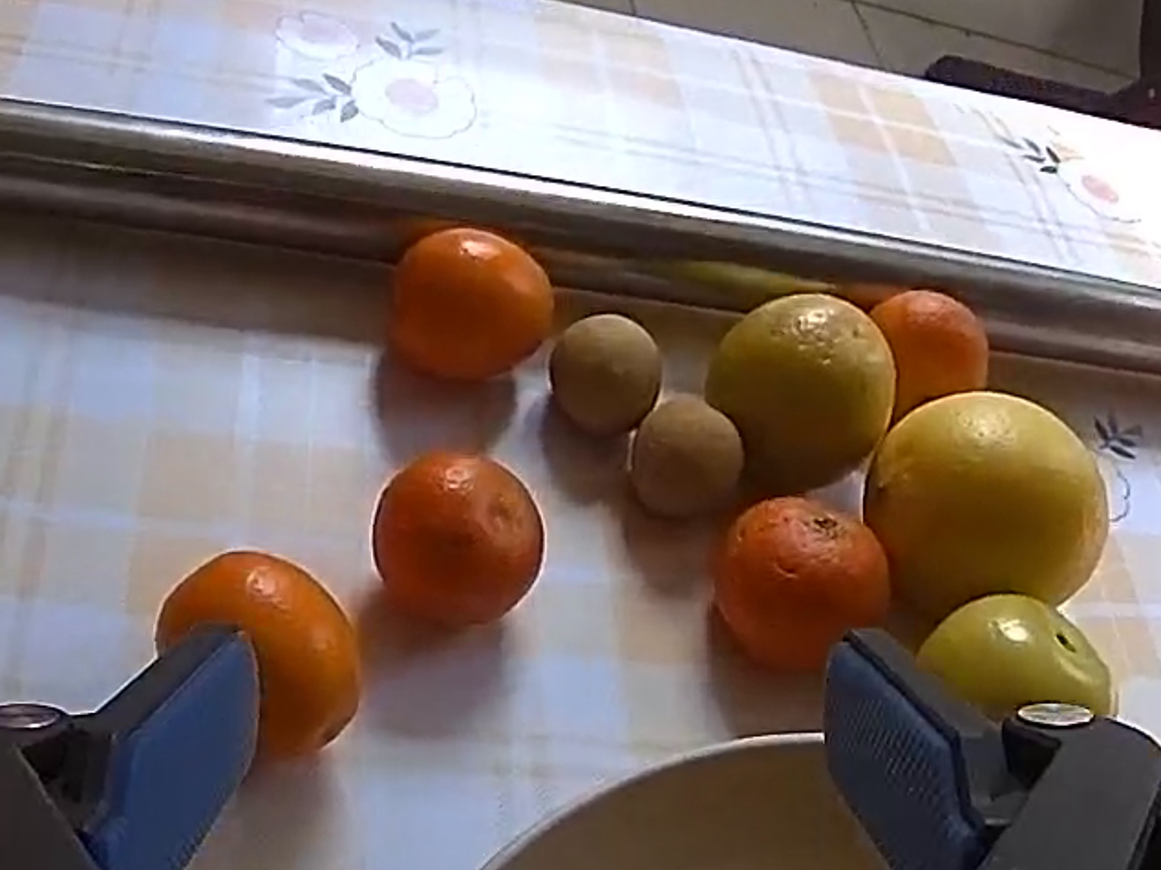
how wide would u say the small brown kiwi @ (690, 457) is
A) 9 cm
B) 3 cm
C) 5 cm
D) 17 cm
B)
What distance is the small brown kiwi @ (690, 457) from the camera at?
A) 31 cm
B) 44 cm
A)
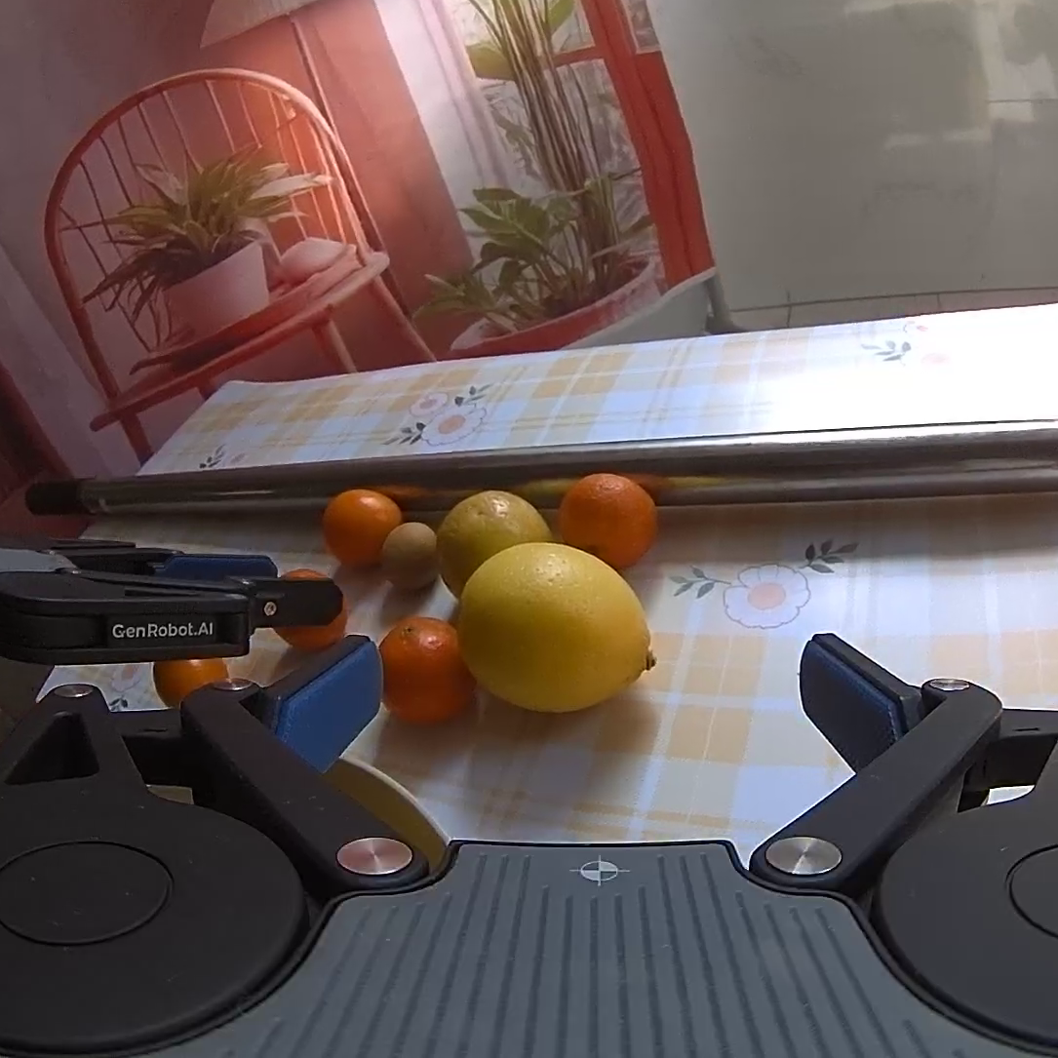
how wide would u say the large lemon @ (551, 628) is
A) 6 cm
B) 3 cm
A)
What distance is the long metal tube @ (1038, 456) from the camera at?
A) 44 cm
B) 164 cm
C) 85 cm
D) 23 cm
D)
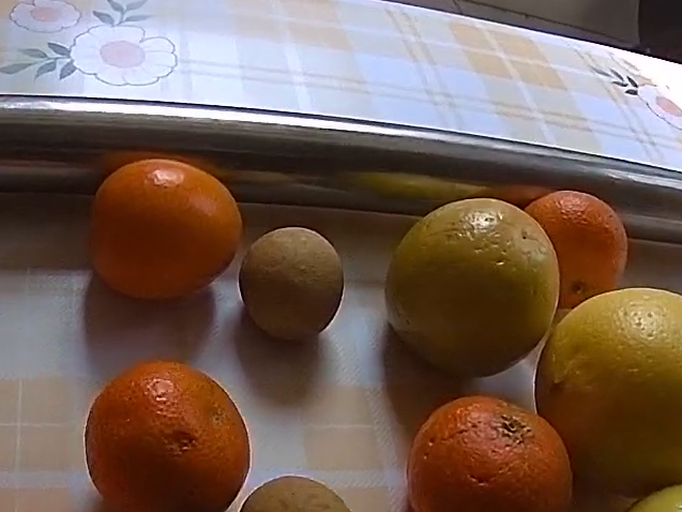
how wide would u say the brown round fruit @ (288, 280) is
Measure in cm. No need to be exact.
3 cm
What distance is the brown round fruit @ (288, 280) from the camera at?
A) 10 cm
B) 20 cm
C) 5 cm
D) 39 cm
B)
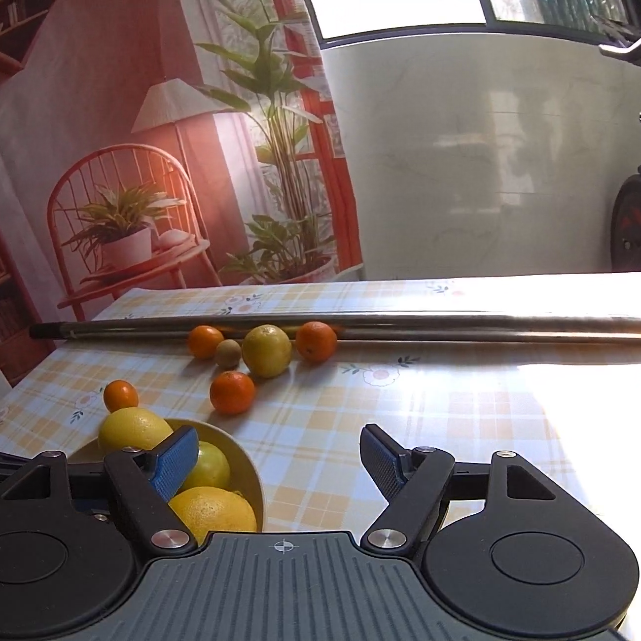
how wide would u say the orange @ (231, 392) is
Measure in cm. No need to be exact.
4 cm
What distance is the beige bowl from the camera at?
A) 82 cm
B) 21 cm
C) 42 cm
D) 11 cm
B)
